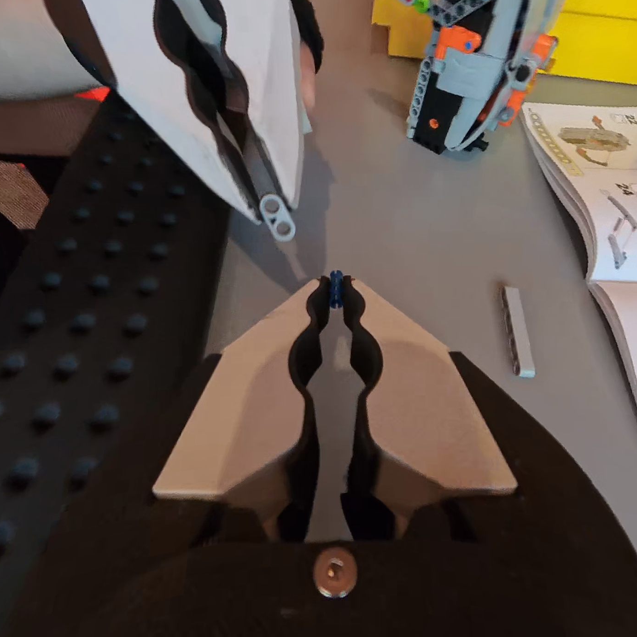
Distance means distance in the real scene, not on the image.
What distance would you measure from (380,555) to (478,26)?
259 millimetres

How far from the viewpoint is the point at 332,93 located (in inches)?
11.91

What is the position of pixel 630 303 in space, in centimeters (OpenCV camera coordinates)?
(18.1, -0.8, 20.3)

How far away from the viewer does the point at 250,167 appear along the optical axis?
25.8 centimetres

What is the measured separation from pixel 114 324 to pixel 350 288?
0.12 m

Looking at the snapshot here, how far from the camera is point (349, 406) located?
0.18 metres

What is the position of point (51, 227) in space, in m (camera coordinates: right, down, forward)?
(-0.142, -0.048, 0.207)

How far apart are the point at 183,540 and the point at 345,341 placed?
14.8 centimetres

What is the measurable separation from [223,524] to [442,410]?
0.05 metres

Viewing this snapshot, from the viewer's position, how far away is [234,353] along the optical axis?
0.10m

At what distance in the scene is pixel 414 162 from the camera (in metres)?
0.27

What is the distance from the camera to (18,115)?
1.332 feet

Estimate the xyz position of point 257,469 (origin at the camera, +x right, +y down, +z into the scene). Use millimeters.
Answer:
(-11, 27, 69)

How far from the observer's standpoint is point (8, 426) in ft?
0.52

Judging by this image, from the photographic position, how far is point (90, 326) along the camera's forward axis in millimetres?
180

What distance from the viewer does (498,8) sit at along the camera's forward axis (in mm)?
187

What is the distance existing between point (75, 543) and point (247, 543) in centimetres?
2.8

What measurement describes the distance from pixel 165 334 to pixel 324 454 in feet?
0.31
